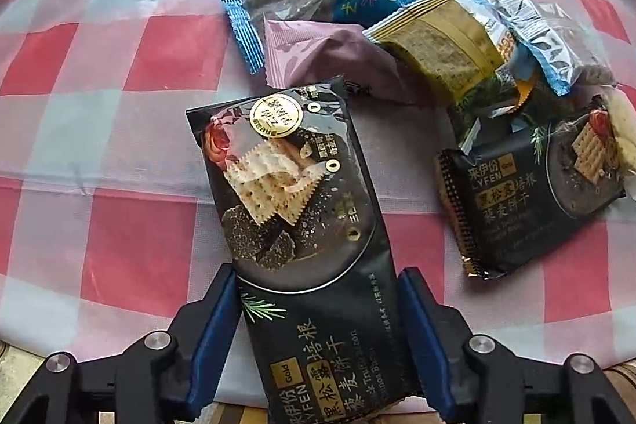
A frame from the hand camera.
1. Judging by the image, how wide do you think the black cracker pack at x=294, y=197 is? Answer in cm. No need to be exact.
Best guess: 5 centimeters.
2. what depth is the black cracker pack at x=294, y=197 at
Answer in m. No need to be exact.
The depth is 0.12 meters.
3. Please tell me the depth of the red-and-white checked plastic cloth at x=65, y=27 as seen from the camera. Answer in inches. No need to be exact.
7 inches from the camera.
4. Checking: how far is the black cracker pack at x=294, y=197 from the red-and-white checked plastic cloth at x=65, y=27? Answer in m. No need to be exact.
0.21 meters
